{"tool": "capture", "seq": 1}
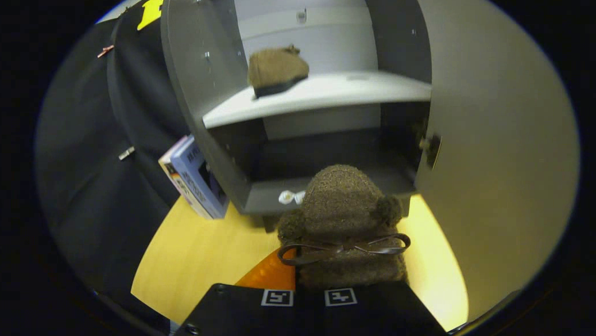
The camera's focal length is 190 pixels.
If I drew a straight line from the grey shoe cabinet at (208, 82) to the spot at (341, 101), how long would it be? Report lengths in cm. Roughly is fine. 19
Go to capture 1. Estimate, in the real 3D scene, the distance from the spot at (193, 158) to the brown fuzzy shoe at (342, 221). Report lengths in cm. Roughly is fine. 37
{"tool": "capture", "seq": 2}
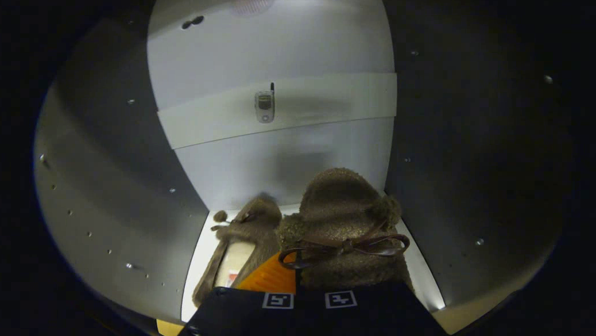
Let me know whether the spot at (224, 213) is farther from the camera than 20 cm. yes
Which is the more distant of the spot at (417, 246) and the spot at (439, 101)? spot at (417, 246)
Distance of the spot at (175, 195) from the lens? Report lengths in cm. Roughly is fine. 24
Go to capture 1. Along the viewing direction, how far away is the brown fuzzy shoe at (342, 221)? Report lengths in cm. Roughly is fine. 11
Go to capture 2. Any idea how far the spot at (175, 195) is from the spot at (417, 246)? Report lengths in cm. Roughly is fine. 36
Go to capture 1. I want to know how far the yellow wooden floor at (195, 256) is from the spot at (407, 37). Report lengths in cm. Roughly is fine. 69
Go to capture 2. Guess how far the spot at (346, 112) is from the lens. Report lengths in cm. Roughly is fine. 22
